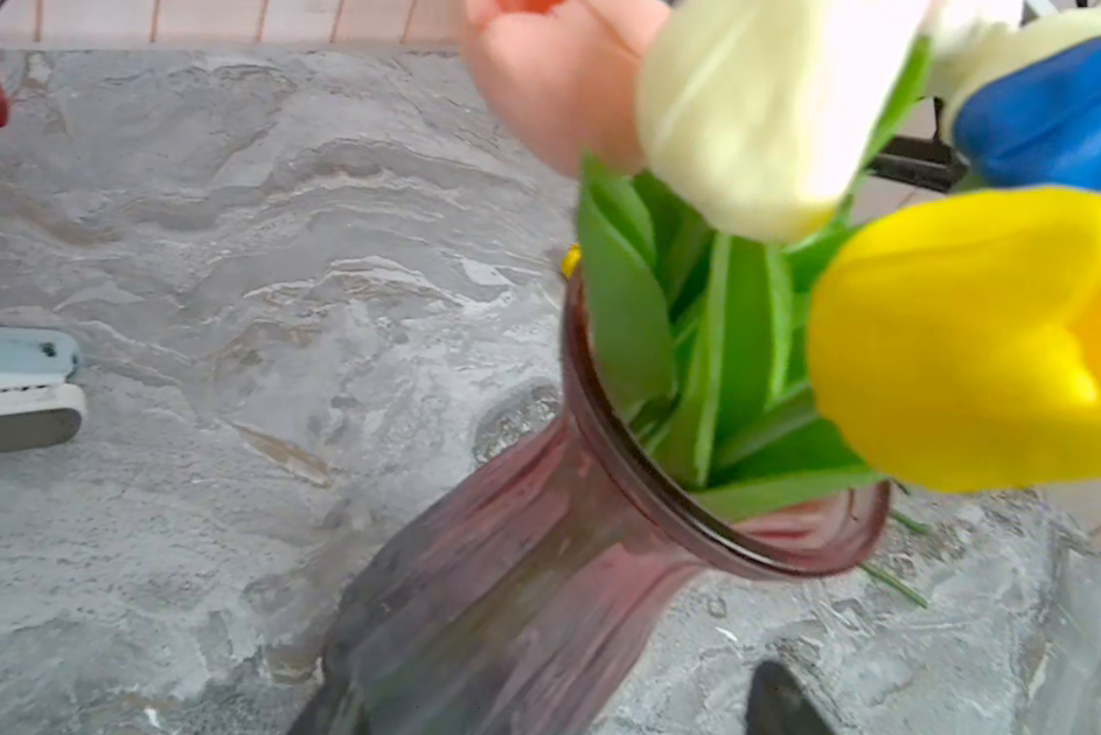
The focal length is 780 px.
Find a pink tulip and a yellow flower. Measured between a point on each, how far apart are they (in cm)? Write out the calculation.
Pink tulip: pixel (558, 39), depth ≈ 12.2 cm
Yellow flower: pixel (1017, 325), depth ≈ 8.0 cm
Gap across the image ≈ 6.0 cm
Depth gap = 12.2 - 8.0 = 4.2 cm
Total distance = sqrt(gap across the image^2 + depth gap^2) = sqrt(6.0^2 + 4.2^2) = 7.3 cm
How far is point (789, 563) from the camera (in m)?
0.170
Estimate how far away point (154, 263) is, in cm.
40.2
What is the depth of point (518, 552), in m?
0.225
